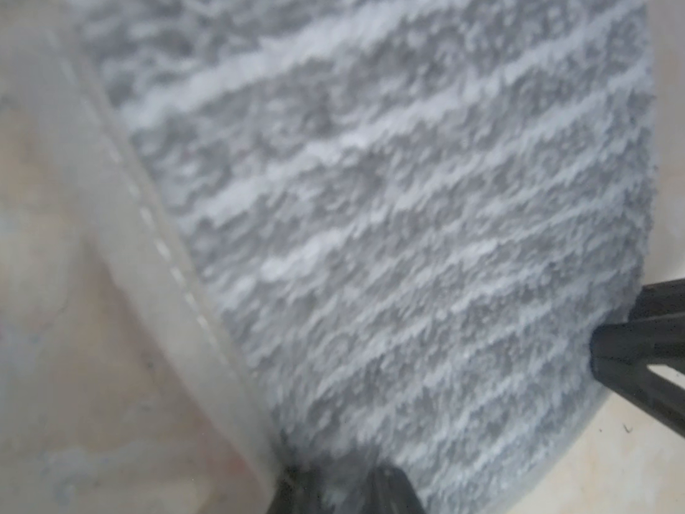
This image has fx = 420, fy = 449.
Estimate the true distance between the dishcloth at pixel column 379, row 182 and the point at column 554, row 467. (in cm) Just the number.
11.9
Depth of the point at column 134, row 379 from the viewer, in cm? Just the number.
8.3
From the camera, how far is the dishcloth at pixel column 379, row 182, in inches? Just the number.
2.8
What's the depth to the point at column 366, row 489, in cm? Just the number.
9.5
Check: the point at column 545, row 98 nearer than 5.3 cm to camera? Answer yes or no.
No.
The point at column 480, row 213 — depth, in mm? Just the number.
83
